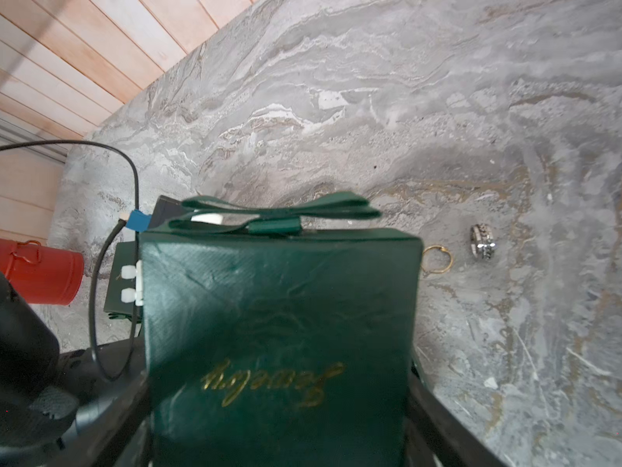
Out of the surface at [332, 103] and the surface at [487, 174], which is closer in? The surface at [487, 174].
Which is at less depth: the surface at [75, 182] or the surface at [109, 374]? The surface at [109, 374].
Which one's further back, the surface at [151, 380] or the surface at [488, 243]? The surface at [488, 243].
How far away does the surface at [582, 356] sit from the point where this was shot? 6.5 in.
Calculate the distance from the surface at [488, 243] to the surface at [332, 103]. 7.4 in.
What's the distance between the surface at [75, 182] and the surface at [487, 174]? 28.9 in.
